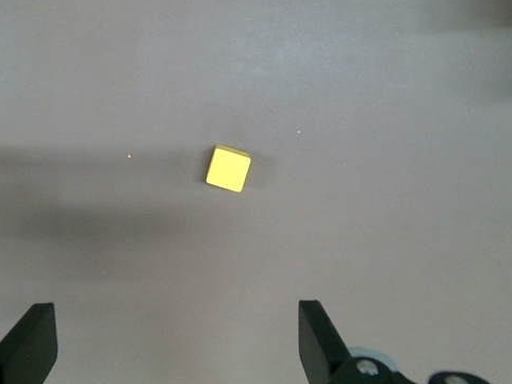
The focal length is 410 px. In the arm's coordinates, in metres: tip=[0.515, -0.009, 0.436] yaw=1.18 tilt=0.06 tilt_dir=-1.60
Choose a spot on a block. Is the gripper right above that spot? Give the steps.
Block: at (229, 165)
Going straight down, the gripper lands at: (211, 162)
Error right in the picture ≈ 0.024 m
Error up in the picture ≈ -0.004 m
Picture right, in the arm's axes = (cos(yaw), sin(yaw)) = (cos(1.18), sin(1.18)) = (0.381, 0.925)
Picture up, in the arm's axes = (-sin(yaw), cos(yaw)) = (-0.925, 0.381)
Move = error right * picture right + error up * picture up = 0.024 * (0.381, 0.925) + (-0.004) * (-0.925, 0.381) = (0.013, 0.021) m
New position = tip + move = (0.515, -0.009) + (0.013, 0.021) = (0.528, 0.012) m
Distance to move = sqrt(0.013^2 + 0.021^2) = 0.025 m
Lined up (within 0.02 m)? 0.025 >= 0.02, so no
